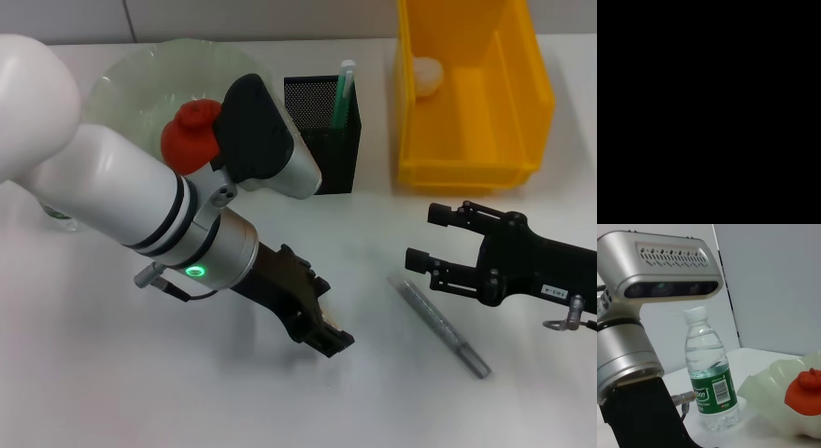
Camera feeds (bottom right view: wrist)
Estimate depth: the spot at <800, 242>. (in mm) Just the number.
677
What's the z-distance of the spot at <804, 324> from the camera (mm)? Just the number.
740
I want to know how far the spot at <608, 224> is from the camera. (in mm) Just the number.
838
Tell me the distance between the camera and the spot at <816, 276>. (in mm) Just the number.
668
Checking: how far is the spot at <609, 407> from my camera right now (mm)? Just the number.
276
